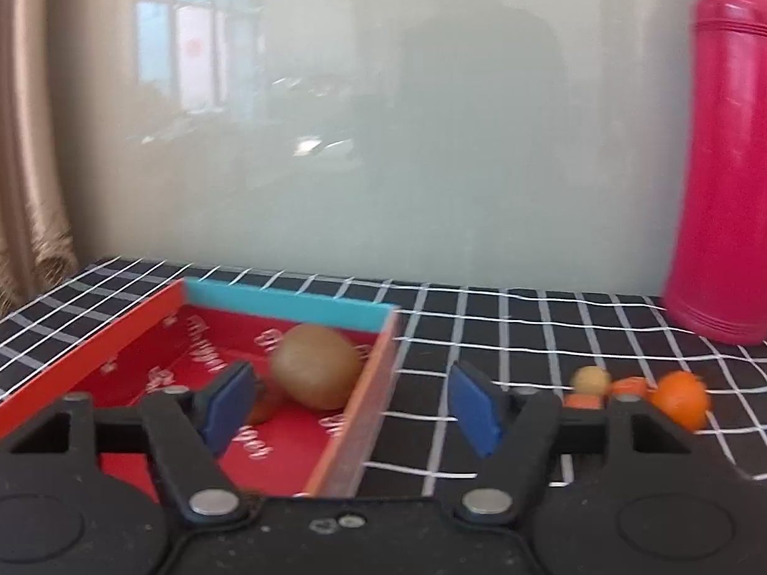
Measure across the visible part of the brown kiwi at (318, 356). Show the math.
Actual span: about 5.2 cm
Edge pixels: (296, 402), (333, 328)
Apparent span = sqrt((333 - 296)^2 + (402 - 328)^2) = 83 px
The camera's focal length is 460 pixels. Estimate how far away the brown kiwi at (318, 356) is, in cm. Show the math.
Distance from the camera = focal length * actual span / apparent span = 460 * 5.2 / 83 = 28.8 cm
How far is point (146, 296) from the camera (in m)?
0.455
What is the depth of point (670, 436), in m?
0.068
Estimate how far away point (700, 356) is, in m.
0.307
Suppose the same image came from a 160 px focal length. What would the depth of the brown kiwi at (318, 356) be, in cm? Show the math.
Distance from the camera = focal length * actual span / apparent span = 160 * 5.2 / 83 = 10.0 cm
